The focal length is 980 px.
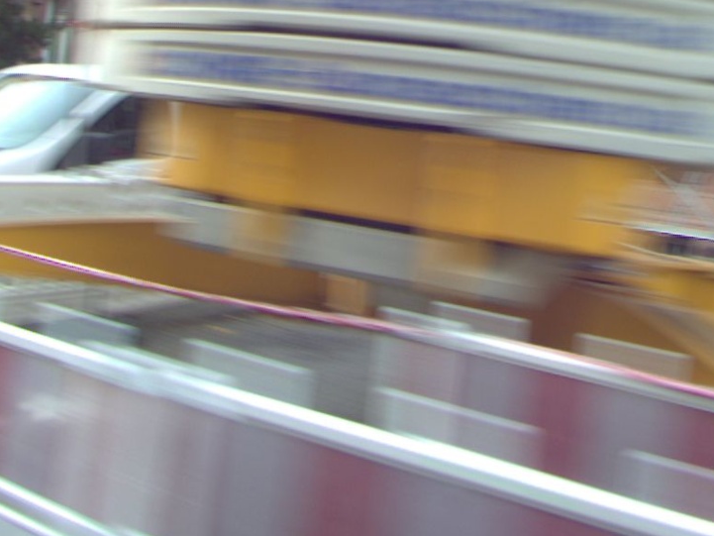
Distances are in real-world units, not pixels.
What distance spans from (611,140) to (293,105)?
113 cm

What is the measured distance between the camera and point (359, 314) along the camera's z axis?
5445mm

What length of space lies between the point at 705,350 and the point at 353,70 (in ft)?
5.18

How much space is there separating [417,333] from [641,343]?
161 cm

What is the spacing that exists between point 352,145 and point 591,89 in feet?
3.03

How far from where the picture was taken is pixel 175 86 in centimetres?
387

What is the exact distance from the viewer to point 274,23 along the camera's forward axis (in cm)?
350

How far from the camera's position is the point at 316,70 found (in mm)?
3468

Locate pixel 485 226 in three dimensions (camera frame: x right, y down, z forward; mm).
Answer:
(454, -140, 3407)

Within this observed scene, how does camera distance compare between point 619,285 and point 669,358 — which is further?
point 619,285

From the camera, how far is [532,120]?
3206 millimetres

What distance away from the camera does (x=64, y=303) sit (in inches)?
271

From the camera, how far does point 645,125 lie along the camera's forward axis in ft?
10.4

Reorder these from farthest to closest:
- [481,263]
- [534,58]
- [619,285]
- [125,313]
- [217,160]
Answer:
[125,313], [619,285], [217,160], [481,263], [534,58]

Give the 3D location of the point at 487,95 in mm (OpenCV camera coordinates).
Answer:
(440, -558, 3228)

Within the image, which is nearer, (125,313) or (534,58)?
(534,58)

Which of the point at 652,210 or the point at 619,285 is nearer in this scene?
the point at 652,210

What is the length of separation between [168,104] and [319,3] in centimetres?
89

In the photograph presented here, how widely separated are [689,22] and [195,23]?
1843mm

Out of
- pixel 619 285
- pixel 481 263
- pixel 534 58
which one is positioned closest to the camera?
pixel 534 58

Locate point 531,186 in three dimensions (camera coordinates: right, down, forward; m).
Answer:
(0.60, -0.27, 3.32)

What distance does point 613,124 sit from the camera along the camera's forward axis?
316 centimetres

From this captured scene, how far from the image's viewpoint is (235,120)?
12.5 ft
